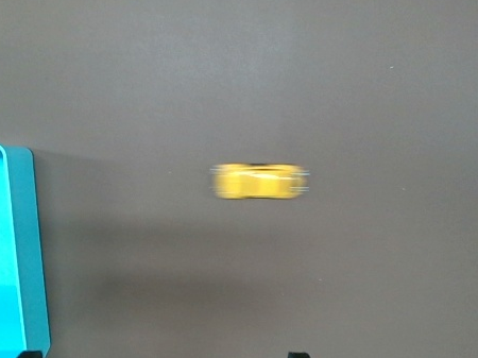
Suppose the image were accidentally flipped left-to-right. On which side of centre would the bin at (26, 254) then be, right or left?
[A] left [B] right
B

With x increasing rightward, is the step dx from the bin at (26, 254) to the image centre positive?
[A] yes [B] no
A

